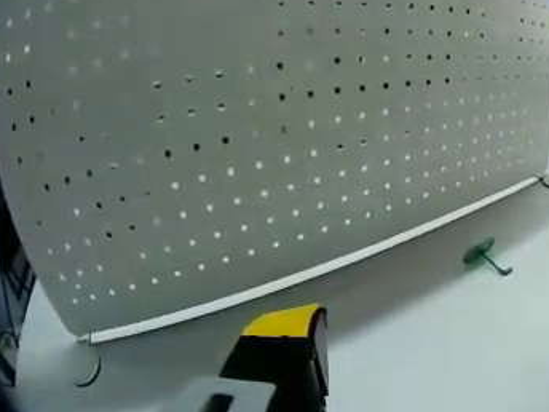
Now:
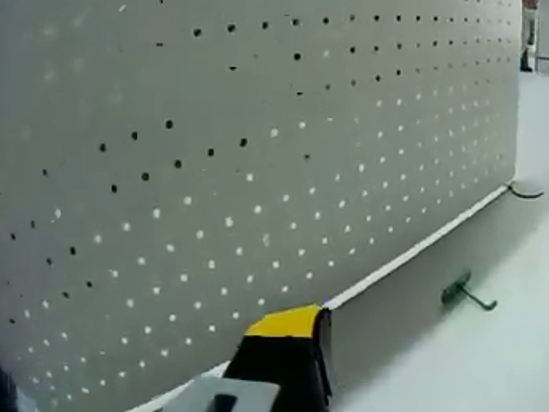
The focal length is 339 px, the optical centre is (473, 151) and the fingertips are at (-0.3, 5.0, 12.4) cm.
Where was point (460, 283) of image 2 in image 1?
[483, 249]
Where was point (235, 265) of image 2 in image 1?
[259, 205]
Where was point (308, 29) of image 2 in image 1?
[373, 11]
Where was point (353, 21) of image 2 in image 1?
[411, 8]
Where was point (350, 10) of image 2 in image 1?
out of view
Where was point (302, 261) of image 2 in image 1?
[321, 212]
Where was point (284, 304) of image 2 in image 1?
[298, 253]
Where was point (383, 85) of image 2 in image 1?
[431, 68]
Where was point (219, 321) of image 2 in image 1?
[235, 253]
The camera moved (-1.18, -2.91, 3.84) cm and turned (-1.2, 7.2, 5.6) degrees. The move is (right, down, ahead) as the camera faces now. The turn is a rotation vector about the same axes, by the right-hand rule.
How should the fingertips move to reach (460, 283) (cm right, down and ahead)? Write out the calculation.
In image 1: (483, 249)
Lens distortion: too large to triangulate
Depth by eye ~ 31.7 cm
Right of the camera ~ -1.3 cm
Down from the camera ~ 13.1 cm
From the fingertips = (right, down, depth) - fingertips = (-1.3, 13.1, 31.7) - (-0.3, 5.0, 12.4) = (-1.0, 8.1, 19.3) cm
Would the fingertips close on that exact spot? no
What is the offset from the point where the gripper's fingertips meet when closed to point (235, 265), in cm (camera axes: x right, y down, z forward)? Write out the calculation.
In image 1: (259, 205)
Lens distortion: too large to triangulate
Depth by eye ~ 19.7 cm
Right of the camera ~ -17.9 cm
Down from the camera ~ 8.6 cm
From the fingertips = (right, down, depth) - fingertips = (-17.9, 8.6, 19.7) - (-0.3, 5.0, 12.4) = (-17.6, 3.6, 7.3) cm
Would the fingertips close on that exact spot? no
